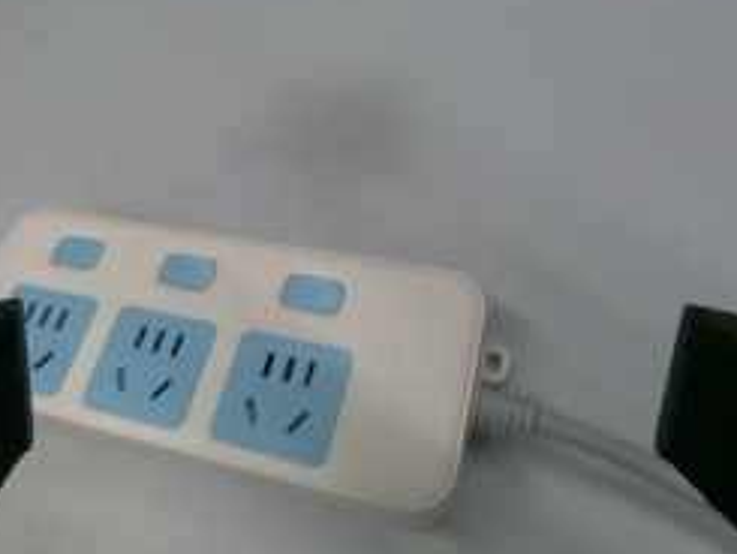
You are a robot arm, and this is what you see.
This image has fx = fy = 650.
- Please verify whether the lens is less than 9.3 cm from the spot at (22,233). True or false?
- False.
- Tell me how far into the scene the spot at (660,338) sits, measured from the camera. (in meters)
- 0.21 m, roughly.
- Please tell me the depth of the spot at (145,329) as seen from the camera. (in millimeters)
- The camera is 192 mm from the spot at (145,329).
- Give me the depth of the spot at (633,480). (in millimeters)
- 189 mm, roughly.
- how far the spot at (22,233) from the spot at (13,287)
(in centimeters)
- Roughly 2 cm.
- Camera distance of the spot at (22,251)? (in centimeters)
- I'd estimate 21 cm.
